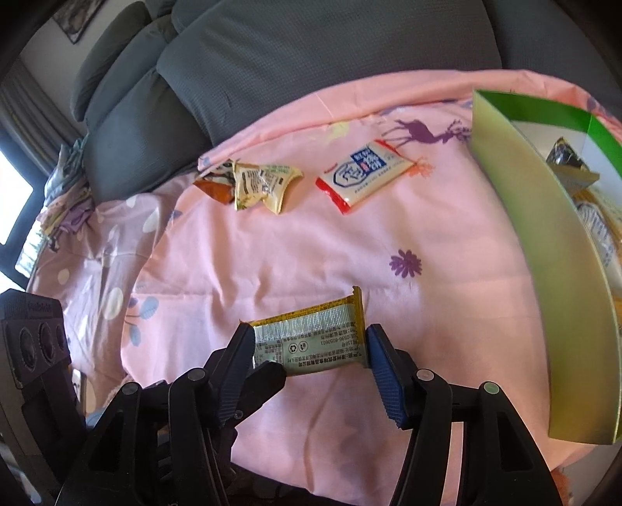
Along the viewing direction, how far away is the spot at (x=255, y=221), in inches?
10.7

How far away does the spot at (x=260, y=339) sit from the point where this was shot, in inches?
5.5

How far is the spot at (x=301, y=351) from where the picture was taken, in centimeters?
12.5

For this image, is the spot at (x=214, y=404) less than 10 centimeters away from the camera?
yep

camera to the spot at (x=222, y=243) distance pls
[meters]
0.275

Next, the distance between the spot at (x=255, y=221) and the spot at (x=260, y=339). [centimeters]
16.8

